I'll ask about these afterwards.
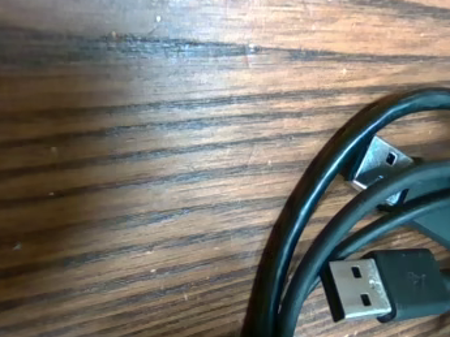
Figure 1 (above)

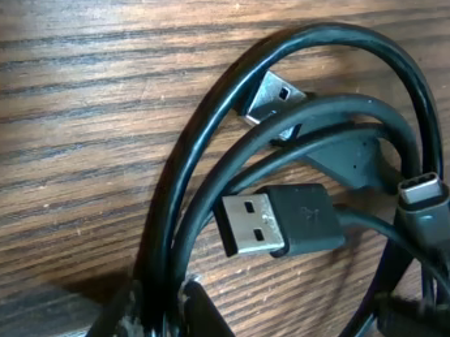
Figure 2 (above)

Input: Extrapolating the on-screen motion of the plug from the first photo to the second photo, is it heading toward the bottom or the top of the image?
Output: The top.
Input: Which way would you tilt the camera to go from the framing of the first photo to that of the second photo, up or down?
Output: Down.
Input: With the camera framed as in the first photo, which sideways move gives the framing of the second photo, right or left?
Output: Right.
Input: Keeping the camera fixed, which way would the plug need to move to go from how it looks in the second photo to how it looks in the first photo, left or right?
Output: Right.
